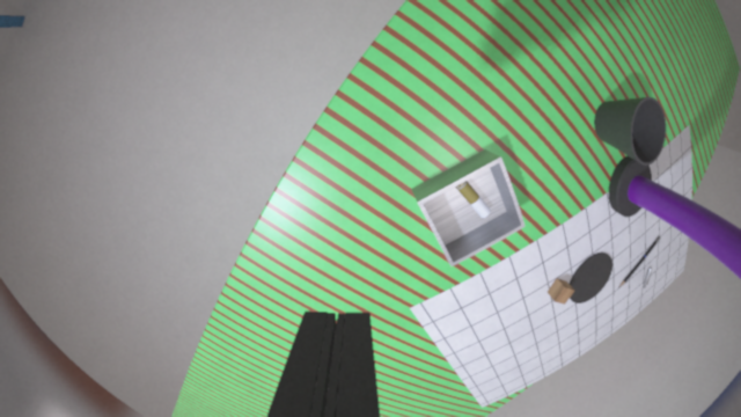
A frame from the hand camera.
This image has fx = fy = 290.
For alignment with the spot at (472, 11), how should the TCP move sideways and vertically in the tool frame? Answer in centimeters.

Right by 11.7 cm / up by 17.9 cm

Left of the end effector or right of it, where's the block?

Right

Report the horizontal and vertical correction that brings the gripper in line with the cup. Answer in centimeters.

Right by 35.0 cm / up by 8.0 cm

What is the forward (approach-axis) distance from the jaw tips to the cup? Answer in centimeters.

About 18.4 cm

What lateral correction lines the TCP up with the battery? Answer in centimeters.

Right by 12.1 cm

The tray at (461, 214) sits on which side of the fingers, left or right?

Right

